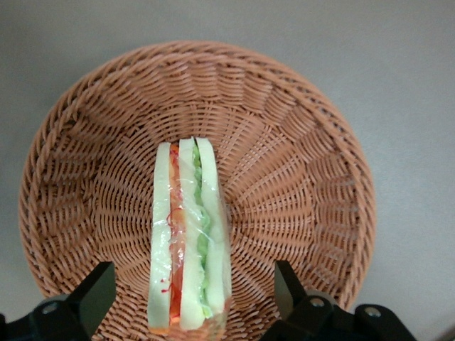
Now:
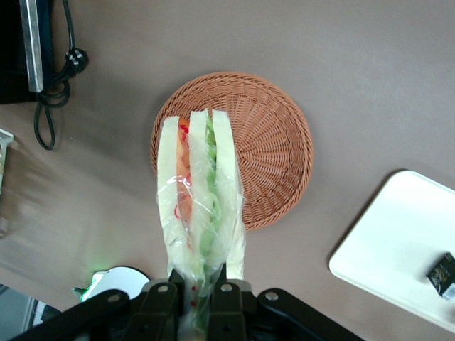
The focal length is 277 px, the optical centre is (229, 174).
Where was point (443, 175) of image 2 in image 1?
out of view
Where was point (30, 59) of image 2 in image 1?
out of view
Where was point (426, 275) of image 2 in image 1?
out of view
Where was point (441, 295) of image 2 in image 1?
out of view
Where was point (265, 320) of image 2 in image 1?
on the gripper
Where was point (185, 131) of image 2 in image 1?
moved
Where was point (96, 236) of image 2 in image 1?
out of view
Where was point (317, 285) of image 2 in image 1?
out of view
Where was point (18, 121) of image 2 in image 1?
out of view
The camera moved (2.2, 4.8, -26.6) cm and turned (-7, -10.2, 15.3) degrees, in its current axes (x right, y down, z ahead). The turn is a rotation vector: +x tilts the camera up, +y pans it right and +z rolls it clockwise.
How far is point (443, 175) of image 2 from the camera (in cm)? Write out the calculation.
In image 1: out of view, so can't triangulate
Estimated depth ≈ 50.2 cm
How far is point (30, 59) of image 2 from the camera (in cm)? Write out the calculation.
In image 1: out of view, so can't triangulate
Estimated depth ≈ 44.3 cm
